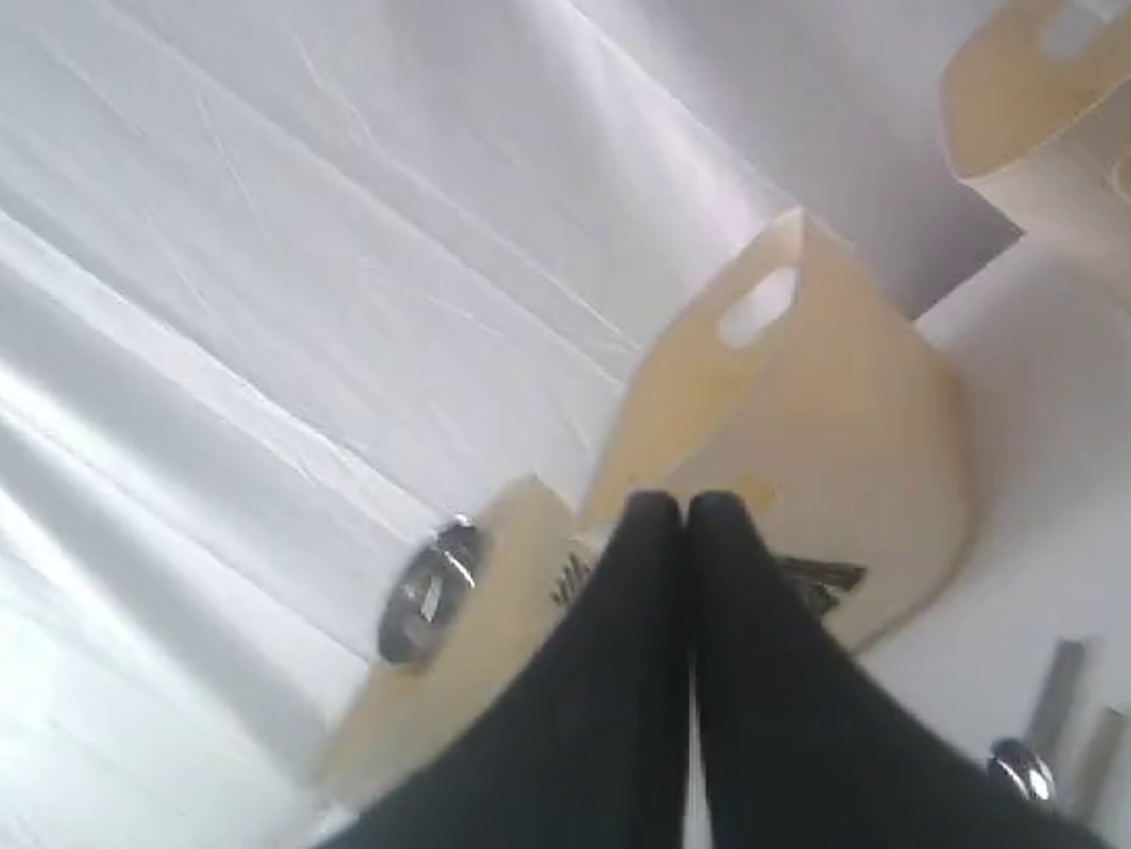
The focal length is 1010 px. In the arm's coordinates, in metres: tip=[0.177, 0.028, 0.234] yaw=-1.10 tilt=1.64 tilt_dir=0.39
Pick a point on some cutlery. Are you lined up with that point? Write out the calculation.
Cutlery: at (1047, 736)
Going straight down, the gripper lands: below the image
Offset right in the image ≈ -0.036 m
Offset up in the image ≈ 0.243 m
Image right, in the arm's axes = (cos(yaw), sin(yaw)) = (cos(-1.10), sin(-1.10)) = (0.454, -0.891)
Image up, in the arm's axes = (-sin(yaw), cos(yaw)) = (0.891, 0.454)
Move = offset right · image right + offset up · image up = -0.036 · (0.454, -0.891) + 0.243 · (0.891, 0.454) = (0.200, 0.142) m
Target = tip + move = (0.177, 0.028) + (0.200, 0.142) = (0.377, 0.170) m
Length of the move = √(0.200² + 0.142²) = 0.245 m
Lined up (within 0.02 m)? 0.245 ≥ 0.02, so no
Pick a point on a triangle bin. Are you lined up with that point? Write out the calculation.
Triangle bin: at (824, 414)
Going straight down, the gripper lands: below the image
Offset right in the image ≈ -0.021 m
Offset up in the image ≈ 0.381 m
Image right, in the arm's axes = (cos(yaw), sin(yaw)) = (cos(-1.10), sin(-1.10)) = (0.454, -0.891)
Image up, in the arm's axes = (-sin(yaw), cos(yaw)) = (0.891, 0.454)
Move = offset right · image right + offset up · image up = -0.021 · (0.454, -0.891) + 0.381 · (0.891, 0.454) = (0.330, 0.192) m
Target = tip + move = (0.177, 0.028) + (0.330, 0.192) = (0.507, 0.220) m
Length of the move = √(0.330² + 0.192²) = 0.382 m
Lined up (within 0.02 m)? 0.382 ≥ 0.02, so no
